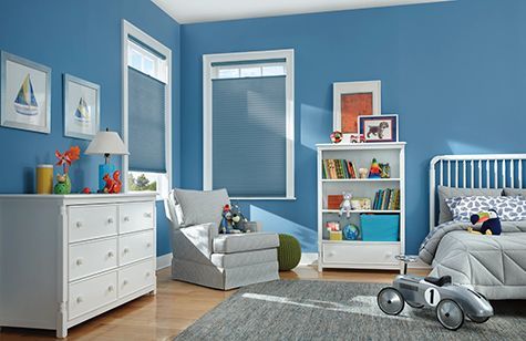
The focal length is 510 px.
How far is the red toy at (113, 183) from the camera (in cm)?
368.4
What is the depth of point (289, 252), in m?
4.926
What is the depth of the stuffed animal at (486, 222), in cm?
387.1
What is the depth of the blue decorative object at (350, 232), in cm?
512.9
